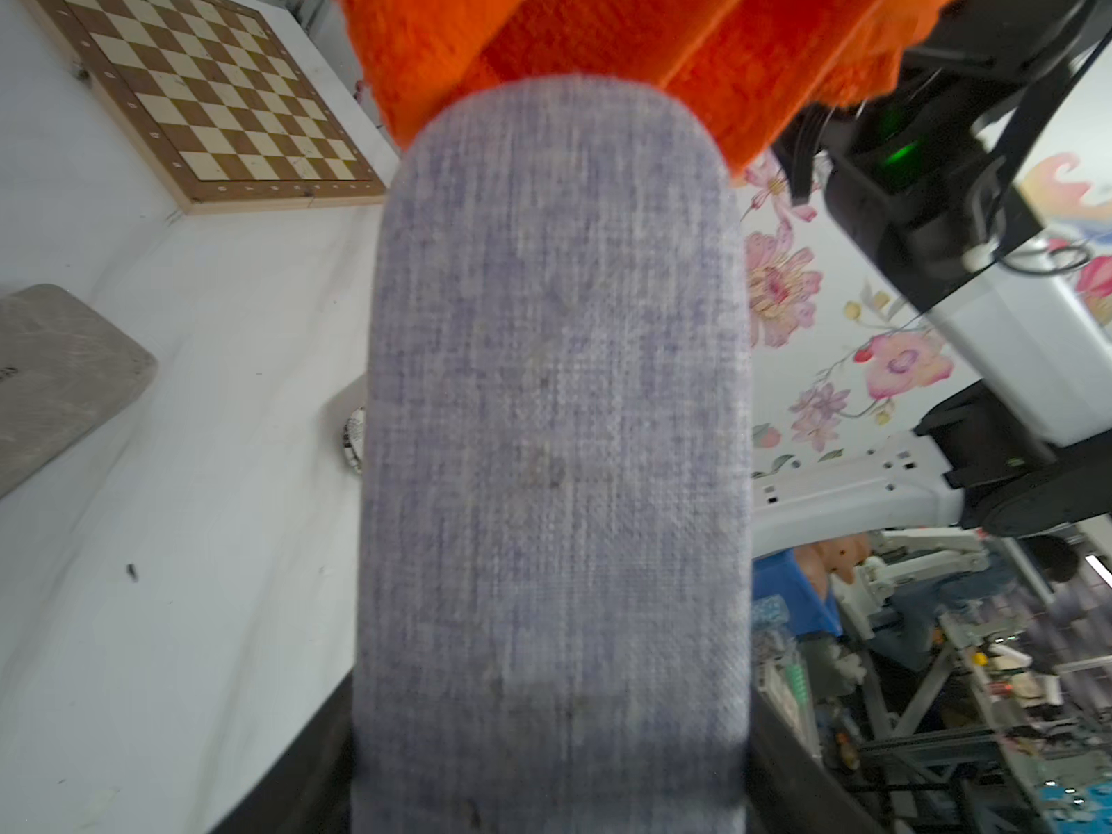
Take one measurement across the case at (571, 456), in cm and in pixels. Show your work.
Physical span ≈ 5.8 cm
Opposite edges: (365, 454), (749, 458)
Apparent span = sqrt((749 - 365)^2 + (458 - 454)^2) = 384 px
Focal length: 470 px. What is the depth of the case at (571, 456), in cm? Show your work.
Distance from the camera = focal length * physical span / apparent span = 470 * 5.8 / 384 = 7.1 cm
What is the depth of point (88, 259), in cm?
29.9
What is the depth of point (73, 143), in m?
0.323
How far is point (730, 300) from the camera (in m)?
0.071
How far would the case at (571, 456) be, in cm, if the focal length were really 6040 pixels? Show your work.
Distance from the camera = focal length * physical span / apparent span = 6040 * 5.8 / 384 = 91.2 cm
